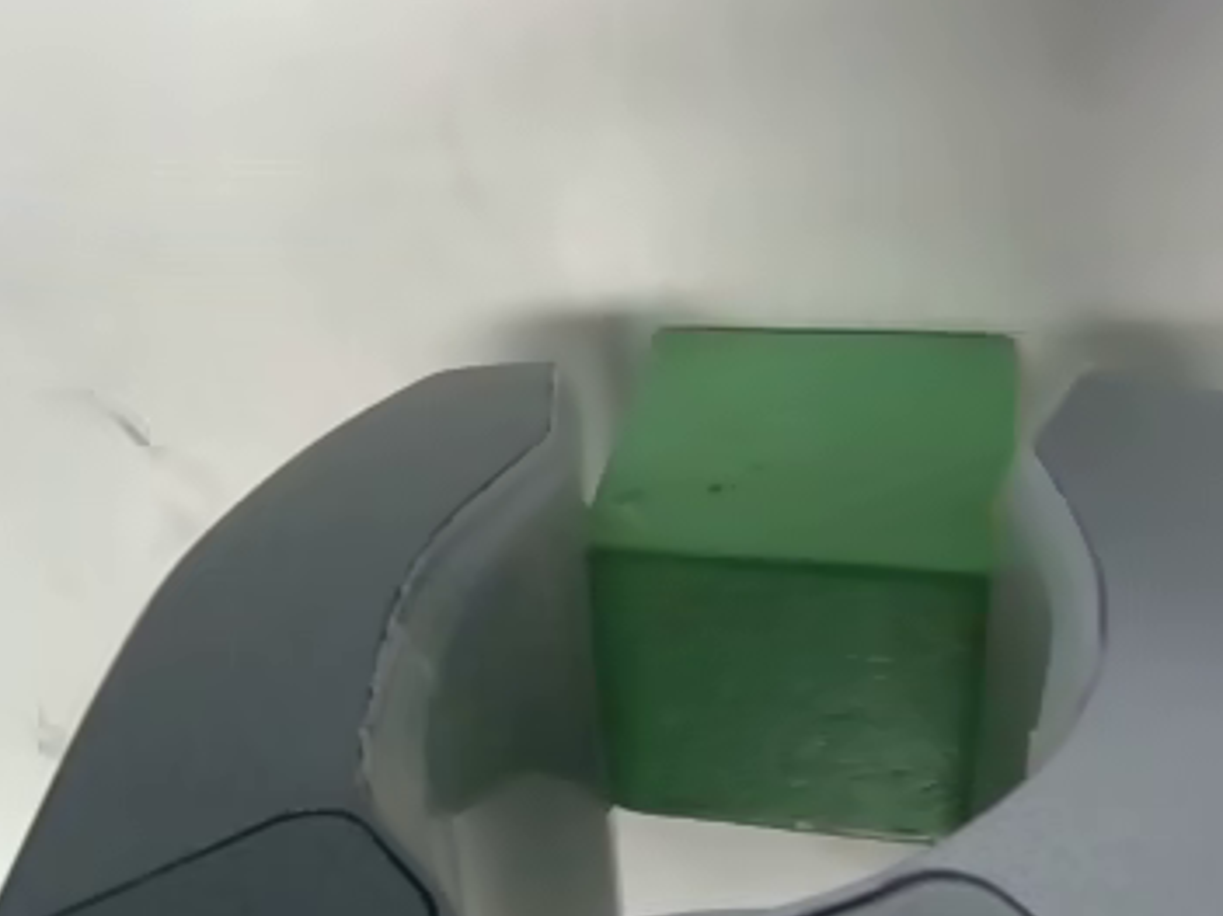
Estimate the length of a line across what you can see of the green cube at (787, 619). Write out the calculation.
Physical size: about 5.4 cm
Edges: (762, 823), (823, 333)
Apparent size = sqrt((823 - 762)^2 + (823 - 333)^2) = 494 px
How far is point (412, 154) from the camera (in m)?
0.153
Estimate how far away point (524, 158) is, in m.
0.150
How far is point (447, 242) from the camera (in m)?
0.158
